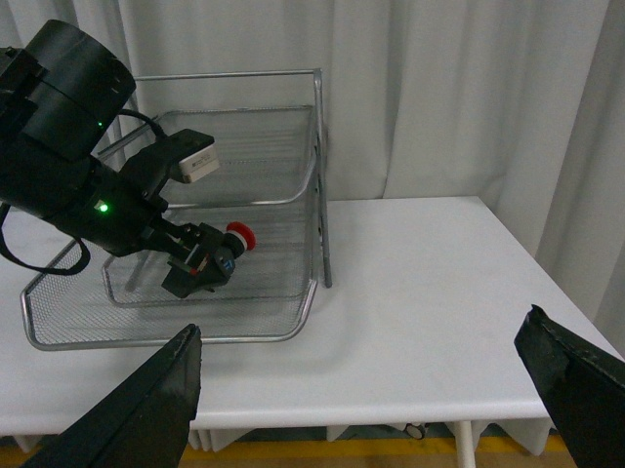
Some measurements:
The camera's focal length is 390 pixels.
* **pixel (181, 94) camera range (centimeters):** 63
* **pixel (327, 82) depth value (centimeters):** 64
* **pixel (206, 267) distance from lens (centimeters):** 35
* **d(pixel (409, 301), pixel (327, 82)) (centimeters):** 38
